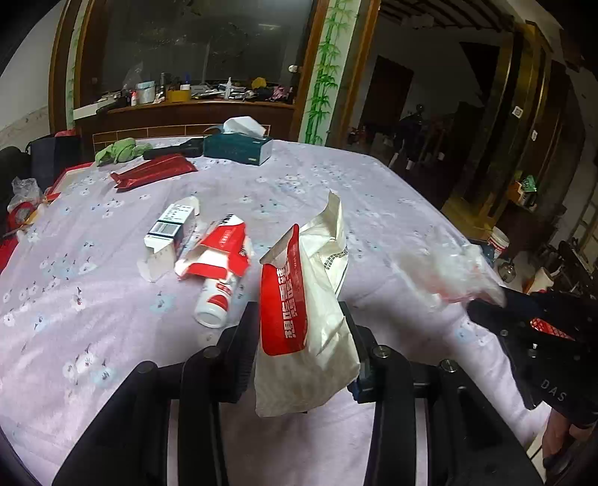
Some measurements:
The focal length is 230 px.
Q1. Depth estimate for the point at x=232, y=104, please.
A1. approximately 83.8 cm

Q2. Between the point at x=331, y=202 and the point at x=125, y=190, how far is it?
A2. approximately 39.3 cm

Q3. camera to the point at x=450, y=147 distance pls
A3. approximately 256.5 cm

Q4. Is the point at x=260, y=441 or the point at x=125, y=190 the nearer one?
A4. the point at x=260, y=441

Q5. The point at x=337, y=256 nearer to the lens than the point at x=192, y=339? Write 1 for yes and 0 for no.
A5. 1

